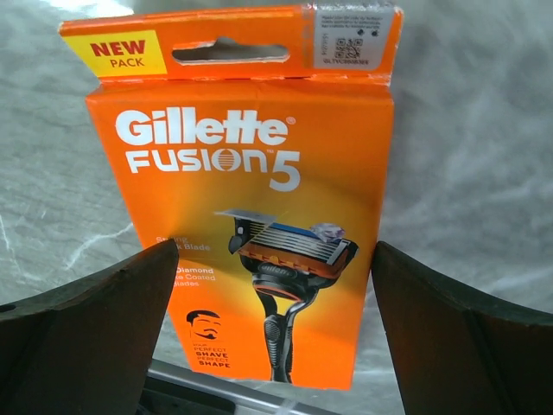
How far back from the lens is the point at (226,370)? Round it. Reply in plain English. Answer: About 20 cm from the camera.
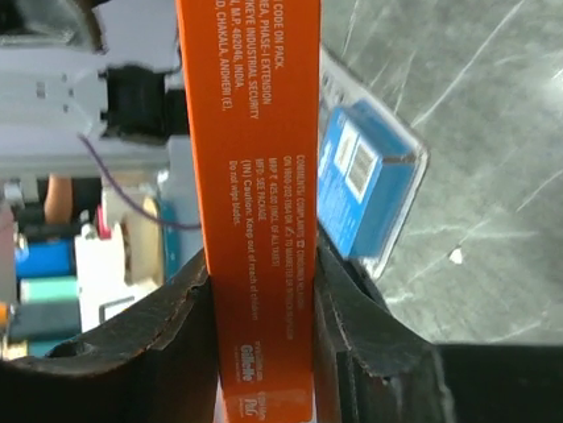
How far back from the lens is the point at (253,106)? Round it. Reply in plain English. Answer: About 10 cm from the camera.
